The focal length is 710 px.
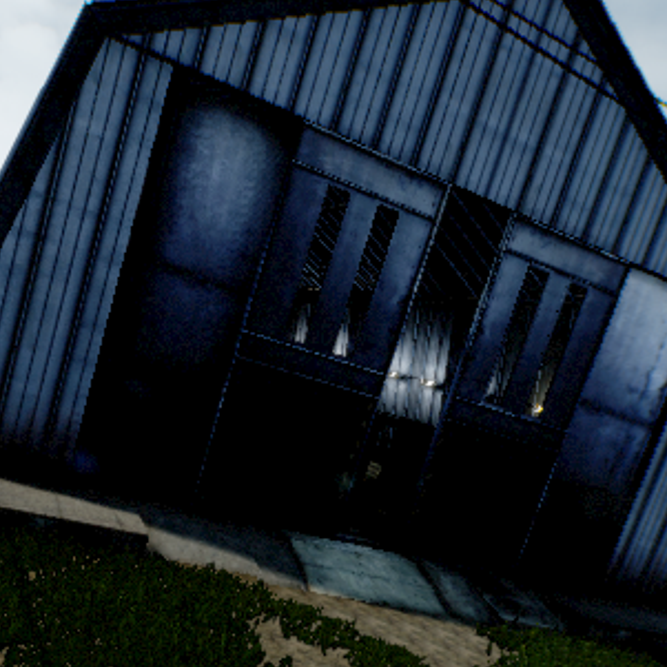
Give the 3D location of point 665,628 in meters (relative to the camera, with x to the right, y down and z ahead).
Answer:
(10.62, 9.60, 23.14)

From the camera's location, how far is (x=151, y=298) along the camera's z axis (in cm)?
1874

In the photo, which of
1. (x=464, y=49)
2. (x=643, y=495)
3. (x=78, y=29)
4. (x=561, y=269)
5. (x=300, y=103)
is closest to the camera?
(x=78, y=29)

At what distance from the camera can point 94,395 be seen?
17567 mm

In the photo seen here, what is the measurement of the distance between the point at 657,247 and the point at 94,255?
17.5m

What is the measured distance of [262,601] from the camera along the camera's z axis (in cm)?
1480

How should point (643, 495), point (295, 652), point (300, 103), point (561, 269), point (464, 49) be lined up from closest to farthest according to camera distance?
1. point (295, 652)
2. point (300, 103)
3. point (464, 49)
4. point (561, 269)
5. point (643, 495)

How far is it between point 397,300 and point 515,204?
4.58m

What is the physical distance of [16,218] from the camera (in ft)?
55.1

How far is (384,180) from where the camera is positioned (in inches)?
812

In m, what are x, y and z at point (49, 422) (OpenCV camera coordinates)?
(-7.29, 2.24, 17.29)

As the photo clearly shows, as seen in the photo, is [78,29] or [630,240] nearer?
[78,29]

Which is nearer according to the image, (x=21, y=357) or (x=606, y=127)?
(x=21, y=357)

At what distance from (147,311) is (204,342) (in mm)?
1775

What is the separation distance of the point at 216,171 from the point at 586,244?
11.5 m

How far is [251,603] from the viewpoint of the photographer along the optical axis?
1438 cm

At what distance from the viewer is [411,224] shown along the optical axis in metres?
21.1

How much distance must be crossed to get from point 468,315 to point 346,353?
13.8m

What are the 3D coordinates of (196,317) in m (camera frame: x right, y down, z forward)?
(-3.78, -0.35, 19.27)

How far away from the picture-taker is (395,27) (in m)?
20.6

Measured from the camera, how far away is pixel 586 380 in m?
24.1

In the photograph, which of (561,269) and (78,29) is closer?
(78,29)

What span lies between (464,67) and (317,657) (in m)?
16.1
